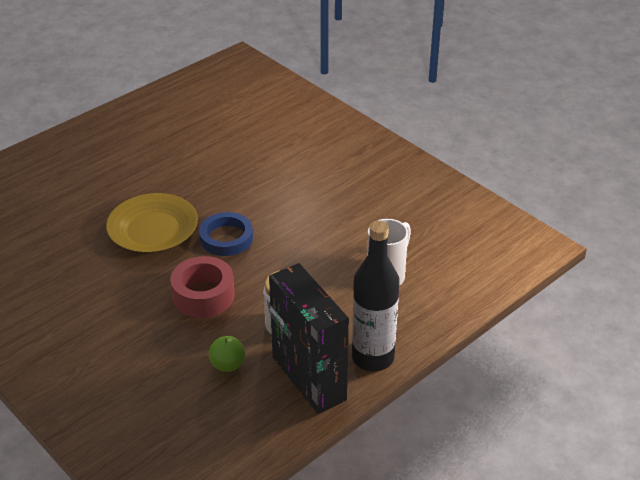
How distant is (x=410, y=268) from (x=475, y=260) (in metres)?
0.13

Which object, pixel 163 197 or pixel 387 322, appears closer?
pixel 387 322

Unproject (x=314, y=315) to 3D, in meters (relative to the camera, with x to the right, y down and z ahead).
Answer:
(-0.009, 0.119, 1.665)

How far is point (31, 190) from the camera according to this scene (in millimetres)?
2225

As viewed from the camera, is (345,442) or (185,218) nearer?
(185,218)

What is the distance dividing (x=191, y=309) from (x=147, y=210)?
32.1cm

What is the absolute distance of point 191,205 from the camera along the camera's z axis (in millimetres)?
2151

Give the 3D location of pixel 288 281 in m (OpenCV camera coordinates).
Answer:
(-0.051, 0.068, 1.724)

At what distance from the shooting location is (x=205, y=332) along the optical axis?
6.282 ft

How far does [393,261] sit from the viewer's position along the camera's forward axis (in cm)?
195.3

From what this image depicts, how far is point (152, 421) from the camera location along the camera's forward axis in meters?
1.76

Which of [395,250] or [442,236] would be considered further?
[442,236]

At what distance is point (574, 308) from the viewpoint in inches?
111.69

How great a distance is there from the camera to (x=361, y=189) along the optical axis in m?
2.23

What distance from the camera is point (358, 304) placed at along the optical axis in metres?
1.76

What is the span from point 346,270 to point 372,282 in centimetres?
32.5

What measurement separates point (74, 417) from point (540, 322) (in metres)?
1.44

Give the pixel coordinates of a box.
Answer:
[309,337]
